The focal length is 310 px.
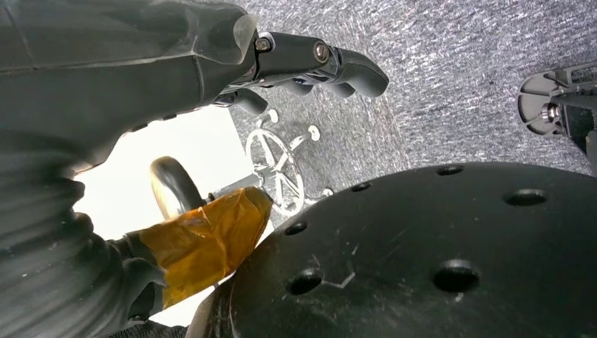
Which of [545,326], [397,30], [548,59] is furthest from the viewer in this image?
[397,30]

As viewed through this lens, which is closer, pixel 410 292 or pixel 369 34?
pixel 410 292

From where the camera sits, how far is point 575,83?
536 millimetres

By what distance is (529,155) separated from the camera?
0.677 metres

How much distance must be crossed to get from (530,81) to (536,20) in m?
0.113

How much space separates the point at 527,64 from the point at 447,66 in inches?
6.61

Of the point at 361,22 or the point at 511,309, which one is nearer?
the point at 511,309

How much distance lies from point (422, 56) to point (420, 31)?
6.2 cm

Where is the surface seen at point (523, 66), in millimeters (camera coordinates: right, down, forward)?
(455, -208, 620)

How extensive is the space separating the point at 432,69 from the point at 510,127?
22.8cm

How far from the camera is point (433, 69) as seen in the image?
77.4 cm

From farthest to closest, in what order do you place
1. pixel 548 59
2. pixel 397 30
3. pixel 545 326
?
pixel 397 30
pixel 548 59
pixel 545 326

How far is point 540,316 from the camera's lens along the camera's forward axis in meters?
0.049

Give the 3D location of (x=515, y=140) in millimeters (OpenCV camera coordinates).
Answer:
(487, -63, 688)

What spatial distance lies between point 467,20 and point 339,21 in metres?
0.393

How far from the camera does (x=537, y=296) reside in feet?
0.172

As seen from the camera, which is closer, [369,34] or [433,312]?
[433,312]

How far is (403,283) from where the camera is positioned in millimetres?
65

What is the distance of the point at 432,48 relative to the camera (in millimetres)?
757

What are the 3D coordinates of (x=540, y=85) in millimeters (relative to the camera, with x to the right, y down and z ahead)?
(464, -160, 588)

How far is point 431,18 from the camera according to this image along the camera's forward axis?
2.413 feet

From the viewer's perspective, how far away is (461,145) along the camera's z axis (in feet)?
2.593
